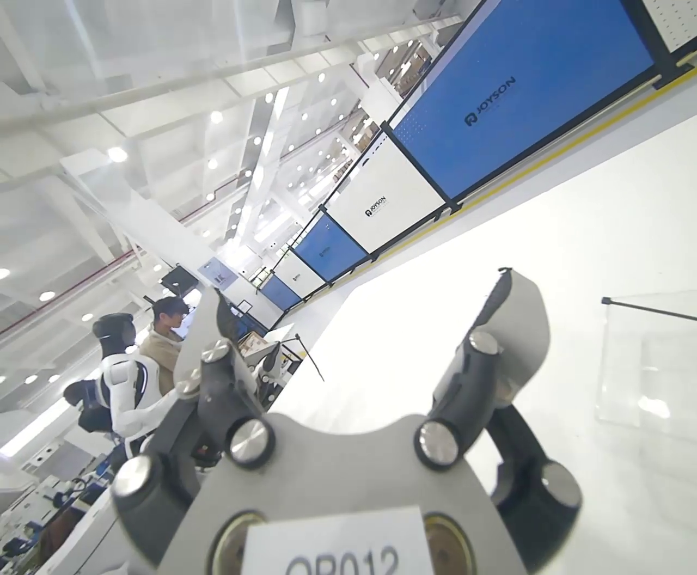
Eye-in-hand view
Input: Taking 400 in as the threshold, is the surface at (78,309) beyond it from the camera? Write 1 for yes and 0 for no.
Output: 0
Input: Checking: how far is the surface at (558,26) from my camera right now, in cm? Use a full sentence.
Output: From the viewpoint of this photo, the surface at (558,26) is 146.0 cm away.
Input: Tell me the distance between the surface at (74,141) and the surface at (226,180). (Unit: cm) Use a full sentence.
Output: The distance from the surface at (74,141) to the surface at (226,180) is 321.5 cm.
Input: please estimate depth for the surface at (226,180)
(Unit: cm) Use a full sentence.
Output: In this image, the depth of the surface at (226,180) is roughly 691.1 cm.
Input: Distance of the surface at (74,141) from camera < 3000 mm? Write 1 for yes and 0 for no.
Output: 0
